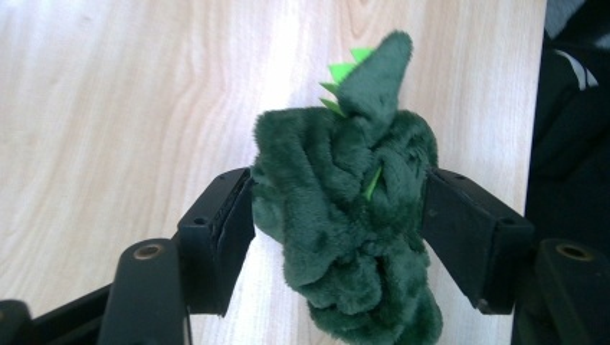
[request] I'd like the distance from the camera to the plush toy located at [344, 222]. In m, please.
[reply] About 0.121 m.
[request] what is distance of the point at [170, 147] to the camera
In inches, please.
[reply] About 9.0 in.
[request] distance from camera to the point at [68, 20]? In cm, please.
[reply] About 24.4 cm.
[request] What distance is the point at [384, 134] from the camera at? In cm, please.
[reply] About 13.6 cm.
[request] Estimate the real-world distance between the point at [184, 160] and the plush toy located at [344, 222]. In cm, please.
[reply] About 15.2 cm.
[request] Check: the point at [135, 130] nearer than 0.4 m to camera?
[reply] Yes.
